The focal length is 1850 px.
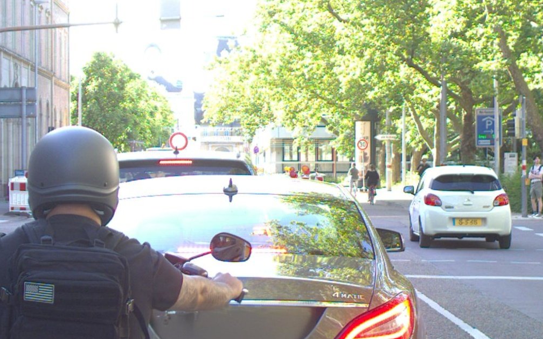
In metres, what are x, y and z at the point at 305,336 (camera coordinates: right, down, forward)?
(0.15, 0.72, 7.99)

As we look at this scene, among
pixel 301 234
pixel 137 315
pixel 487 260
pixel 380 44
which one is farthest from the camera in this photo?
pixel 380 44

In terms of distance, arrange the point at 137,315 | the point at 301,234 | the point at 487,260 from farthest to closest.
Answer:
1. the point at 487,260
2. the point at 301,234
3. the point at 137,315

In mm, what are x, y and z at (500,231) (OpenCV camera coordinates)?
(3974, 1071, 32068)

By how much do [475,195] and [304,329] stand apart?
24375 mm

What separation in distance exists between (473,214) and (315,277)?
24.2m

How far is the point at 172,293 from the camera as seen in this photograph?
508 cm

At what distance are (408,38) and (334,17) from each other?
217 inches

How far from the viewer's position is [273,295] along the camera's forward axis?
7.93 metres

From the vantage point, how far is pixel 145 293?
16.3 ft

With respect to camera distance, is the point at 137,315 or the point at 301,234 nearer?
the point at 137,315

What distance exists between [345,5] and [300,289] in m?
68.7

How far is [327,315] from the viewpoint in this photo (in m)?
8.06

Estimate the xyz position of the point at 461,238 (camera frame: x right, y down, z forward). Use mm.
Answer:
(3371, 1214, 32846)

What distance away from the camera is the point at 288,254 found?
8390mm

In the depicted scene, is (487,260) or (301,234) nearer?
(301,234)

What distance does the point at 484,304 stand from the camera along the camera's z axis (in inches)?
790

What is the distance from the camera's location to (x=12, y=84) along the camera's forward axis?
6461 cm

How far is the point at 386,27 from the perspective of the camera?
7040cm

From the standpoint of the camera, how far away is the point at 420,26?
2747 inches

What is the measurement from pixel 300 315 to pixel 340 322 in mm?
180

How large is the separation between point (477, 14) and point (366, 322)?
161 ft
